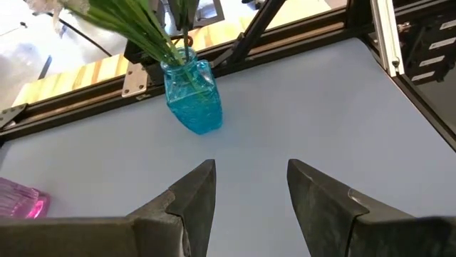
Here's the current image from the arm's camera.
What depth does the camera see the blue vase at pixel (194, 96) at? About 292 millimeters.
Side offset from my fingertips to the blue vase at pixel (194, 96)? Left 56 millimeters.
